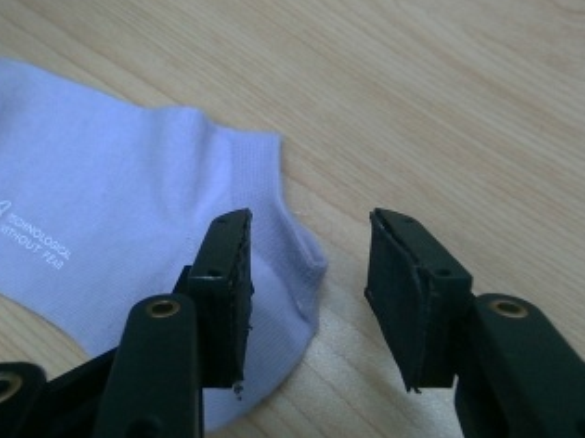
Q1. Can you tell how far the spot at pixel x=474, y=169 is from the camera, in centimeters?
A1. I'd say 14cm.

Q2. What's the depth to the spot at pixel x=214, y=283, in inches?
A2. 3in from the camera.

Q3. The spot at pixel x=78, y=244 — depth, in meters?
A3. About 0.13m.

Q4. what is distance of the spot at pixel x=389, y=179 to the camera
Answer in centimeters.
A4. About 14cm from the camera.

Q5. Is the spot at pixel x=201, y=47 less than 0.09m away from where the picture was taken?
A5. No

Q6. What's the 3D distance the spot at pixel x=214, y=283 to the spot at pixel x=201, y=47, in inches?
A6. Straight line: 5in.

